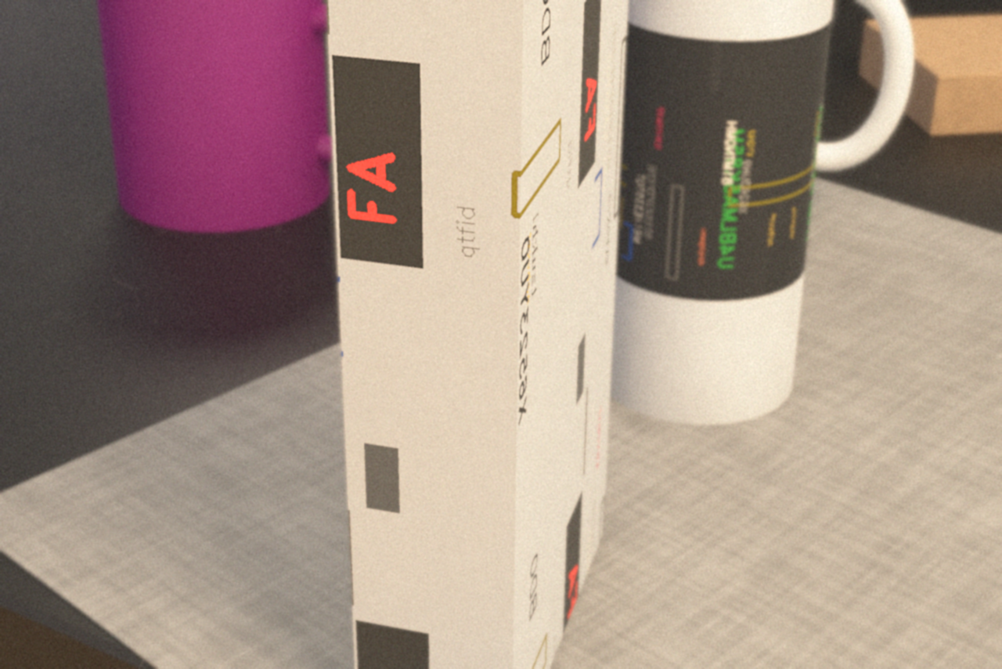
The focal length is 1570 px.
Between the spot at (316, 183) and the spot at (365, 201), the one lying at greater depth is the spot at (316, 183).
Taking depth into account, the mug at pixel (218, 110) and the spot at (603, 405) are 23.9 centimeters apart.
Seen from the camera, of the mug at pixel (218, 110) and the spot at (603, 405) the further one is the mug at pixel (218, 110).
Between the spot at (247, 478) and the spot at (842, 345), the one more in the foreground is the spot at (247, 478).
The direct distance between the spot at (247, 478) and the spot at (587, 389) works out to 11.8 centimeters.
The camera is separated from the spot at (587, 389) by 35.8 centimeters.
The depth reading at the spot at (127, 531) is 40.7 centimeters.
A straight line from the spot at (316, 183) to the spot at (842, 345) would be 21.3 centimeters long.
